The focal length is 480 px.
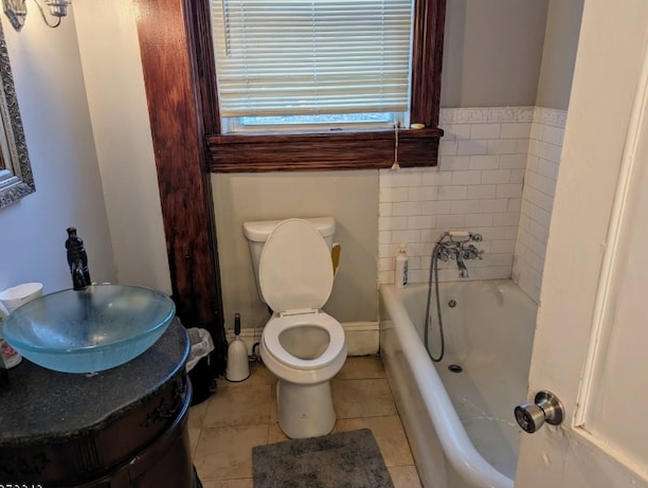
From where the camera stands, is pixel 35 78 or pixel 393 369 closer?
pixel 35 78

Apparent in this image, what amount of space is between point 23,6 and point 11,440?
1.25 m

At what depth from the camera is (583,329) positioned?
2.31 feet

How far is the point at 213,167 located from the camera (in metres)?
2.27

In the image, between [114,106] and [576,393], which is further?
[114,106]

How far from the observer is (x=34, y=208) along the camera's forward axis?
156 cm

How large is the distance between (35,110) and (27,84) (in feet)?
0.28

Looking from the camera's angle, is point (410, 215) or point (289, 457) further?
point (410, 215)

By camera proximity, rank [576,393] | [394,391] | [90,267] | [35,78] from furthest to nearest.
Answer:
[394,391] → [90,267] → [35,78] → [576,393]

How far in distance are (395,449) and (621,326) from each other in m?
1.57

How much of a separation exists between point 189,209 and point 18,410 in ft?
3.99

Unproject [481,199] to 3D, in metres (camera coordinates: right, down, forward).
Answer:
(0.79, -0.23, 2.43)

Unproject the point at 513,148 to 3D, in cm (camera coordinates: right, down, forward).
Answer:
(92, -47, 235)

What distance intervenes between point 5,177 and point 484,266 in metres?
2.15

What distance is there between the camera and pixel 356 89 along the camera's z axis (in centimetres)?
229

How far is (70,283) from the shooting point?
5.80 feet

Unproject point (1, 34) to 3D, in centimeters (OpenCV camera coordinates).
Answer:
(-92, -60, 137)

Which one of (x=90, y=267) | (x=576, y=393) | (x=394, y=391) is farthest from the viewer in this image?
(x=394, y=391)

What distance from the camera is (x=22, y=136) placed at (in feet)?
4.81

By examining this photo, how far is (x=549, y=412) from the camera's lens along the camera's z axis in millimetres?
765

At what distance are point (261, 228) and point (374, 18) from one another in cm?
109

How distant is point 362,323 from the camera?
2654 mm

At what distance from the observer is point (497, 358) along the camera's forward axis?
2468 millimetres
